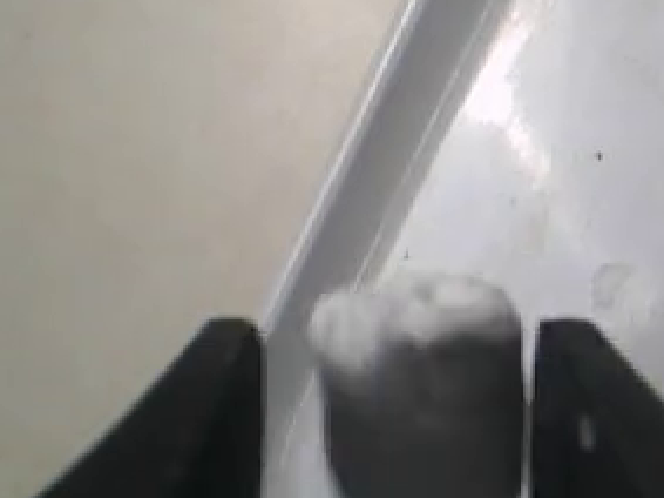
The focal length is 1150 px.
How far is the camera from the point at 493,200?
22.9cm

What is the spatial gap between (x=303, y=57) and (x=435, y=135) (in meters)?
0.05

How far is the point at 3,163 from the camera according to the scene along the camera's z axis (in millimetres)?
338

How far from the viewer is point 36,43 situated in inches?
13.23

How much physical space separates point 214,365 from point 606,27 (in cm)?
13.7

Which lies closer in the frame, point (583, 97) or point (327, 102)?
point (583, 97)

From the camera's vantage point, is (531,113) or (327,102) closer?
(531,113)

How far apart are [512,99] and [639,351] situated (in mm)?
55

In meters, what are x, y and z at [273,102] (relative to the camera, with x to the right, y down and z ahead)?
(-0.014, -0.035, 0.272)

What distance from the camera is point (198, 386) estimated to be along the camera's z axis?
10.2 centimetres

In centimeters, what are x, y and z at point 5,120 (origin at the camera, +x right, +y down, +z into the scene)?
(-9.4, -3.7, 34.0)

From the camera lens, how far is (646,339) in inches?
8.10

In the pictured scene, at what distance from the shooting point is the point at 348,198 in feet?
0.80

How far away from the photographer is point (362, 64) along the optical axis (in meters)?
0.26

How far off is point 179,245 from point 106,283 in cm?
2.7

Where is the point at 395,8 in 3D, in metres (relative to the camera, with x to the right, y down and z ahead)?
(0.014, -0.053, 0.251)

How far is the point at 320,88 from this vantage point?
0.863 ft

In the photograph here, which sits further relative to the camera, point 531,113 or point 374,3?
point 374,3

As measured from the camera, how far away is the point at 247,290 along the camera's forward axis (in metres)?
0.27

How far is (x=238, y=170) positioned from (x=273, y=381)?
2.11 inches

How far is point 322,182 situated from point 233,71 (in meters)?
0.05
